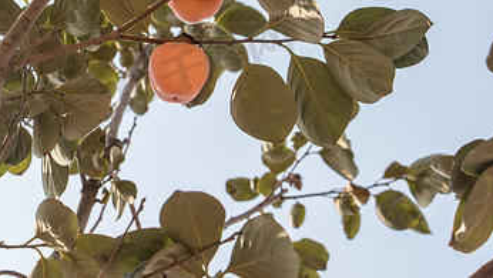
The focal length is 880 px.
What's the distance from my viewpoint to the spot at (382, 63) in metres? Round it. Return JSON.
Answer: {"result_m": 0.93}
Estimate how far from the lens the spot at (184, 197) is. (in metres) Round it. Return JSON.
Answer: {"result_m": 0.91}
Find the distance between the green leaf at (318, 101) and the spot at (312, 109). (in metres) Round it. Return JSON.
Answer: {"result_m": 0.01}
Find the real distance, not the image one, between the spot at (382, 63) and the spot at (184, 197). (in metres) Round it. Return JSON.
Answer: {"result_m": 0.25}
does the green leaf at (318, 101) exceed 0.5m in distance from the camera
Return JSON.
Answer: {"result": true}
